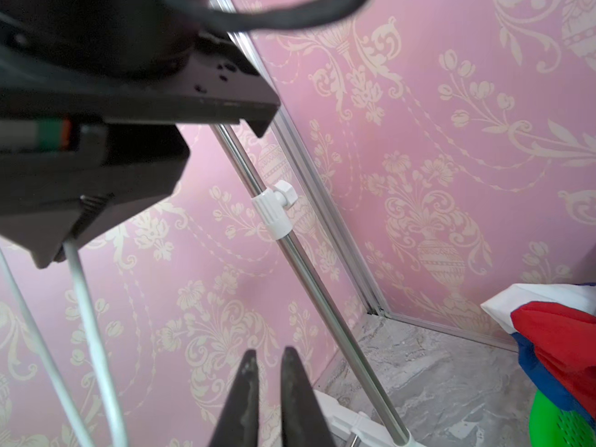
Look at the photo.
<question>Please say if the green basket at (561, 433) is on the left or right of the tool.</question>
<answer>right</answer>
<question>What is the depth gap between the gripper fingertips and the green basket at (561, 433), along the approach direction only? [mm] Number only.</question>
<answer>103</answer>
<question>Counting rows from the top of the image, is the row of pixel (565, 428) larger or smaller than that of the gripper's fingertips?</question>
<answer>larger</answer>
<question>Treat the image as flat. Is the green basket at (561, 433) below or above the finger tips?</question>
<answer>below</answer>
